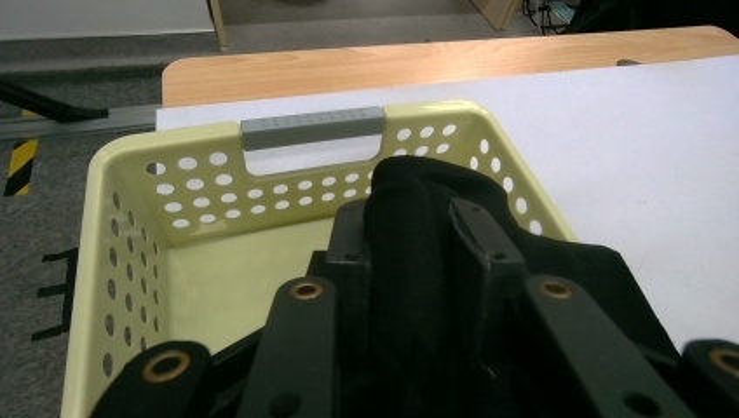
Assuming grippers parked at each side edge of the image and the closer one picks things up, will the left gripper pick up the basket at column 204, row 230?
Options: yes | no
yes
If this photo were flipped top-to-bottom, on which side would the basket at column 204, row 230 appear, left or right?
Options: right | left
left
